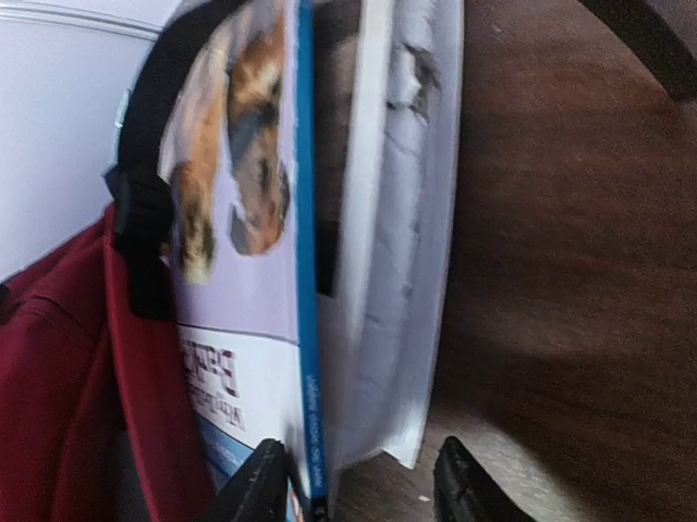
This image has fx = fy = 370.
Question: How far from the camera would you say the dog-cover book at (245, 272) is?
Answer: approximately 10.6 cm

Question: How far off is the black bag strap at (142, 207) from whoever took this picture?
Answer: approximately 14.9 cm

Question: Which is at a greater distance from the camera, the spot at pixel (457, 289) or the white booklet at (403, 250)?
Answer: the spot at pixel (457, 289)

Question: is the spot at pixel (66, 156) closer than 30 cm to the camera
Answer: no

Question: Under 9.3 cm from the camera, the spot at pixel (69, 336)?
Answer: no

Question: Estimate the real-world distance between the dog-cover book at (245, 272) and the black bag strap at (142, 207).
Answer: approximately 8.2 cm

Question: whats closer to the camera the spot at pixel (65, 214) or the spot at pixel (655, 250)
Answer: the spot at pixel (655, 250)

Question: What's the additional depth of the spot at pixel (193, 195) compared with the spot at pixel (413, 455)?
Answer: approximately 2.3 cm

